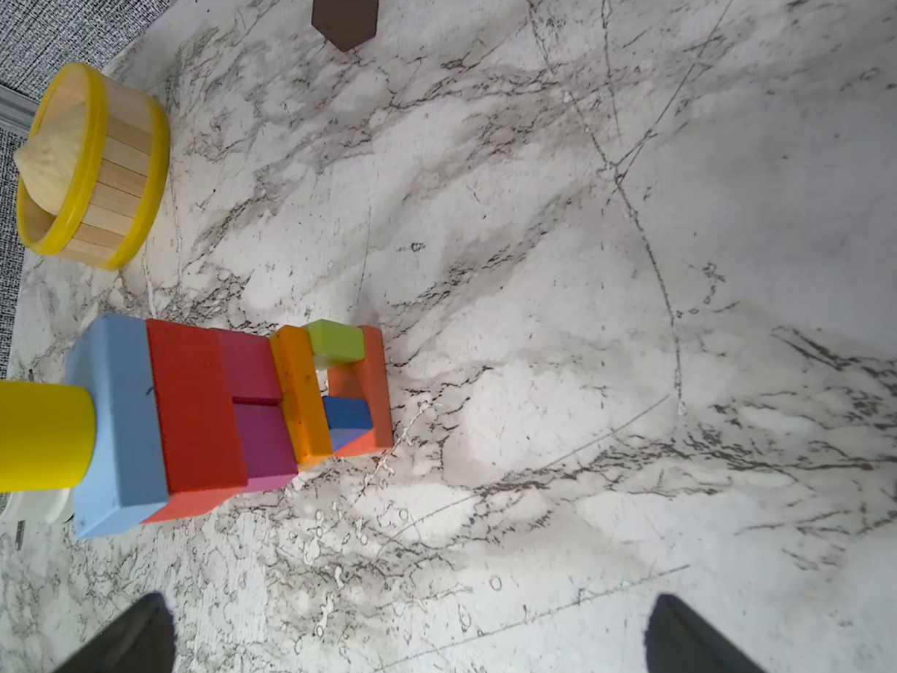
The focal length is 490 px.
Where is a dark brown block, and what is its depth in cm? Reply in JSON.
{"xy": [345, 14], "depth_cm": 29.3}
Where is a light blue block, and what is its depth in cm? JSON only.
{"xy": [119, 418], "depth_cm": 14.6}
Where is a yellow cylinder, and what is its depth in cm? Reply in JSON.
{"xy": [17, 436], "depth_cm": 13.2}
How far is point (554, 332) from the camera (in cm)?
20.6
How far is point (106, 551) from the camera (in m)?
0.41
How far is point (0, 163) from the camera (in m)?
0.70
